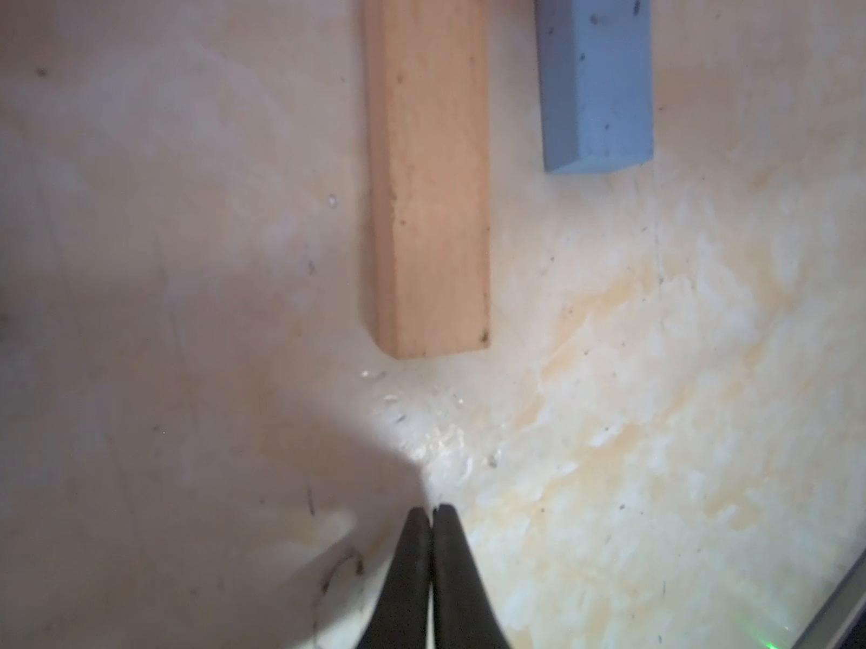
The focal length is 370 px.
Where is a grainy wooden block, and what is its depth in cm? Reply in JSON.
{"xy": [425, 37], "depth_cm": 7.6}
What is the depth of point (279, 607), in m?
0.09
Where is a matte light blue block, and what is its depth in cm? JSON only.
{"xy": [595, 34], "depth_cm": 9.3}
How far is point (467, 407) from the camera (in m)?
0.10
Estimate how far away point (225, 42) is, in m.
0.07
